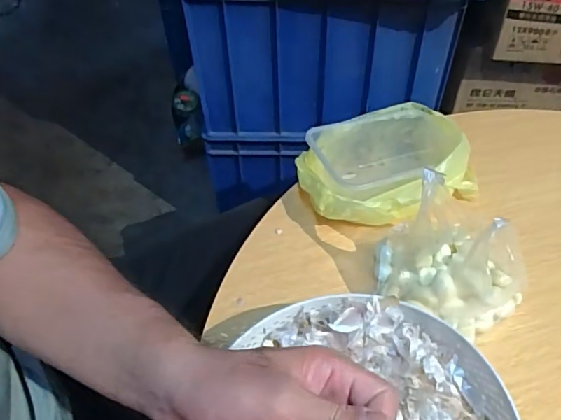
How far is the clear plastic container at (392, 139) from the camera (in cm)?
59.5
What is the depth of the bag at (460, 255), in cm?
46.2
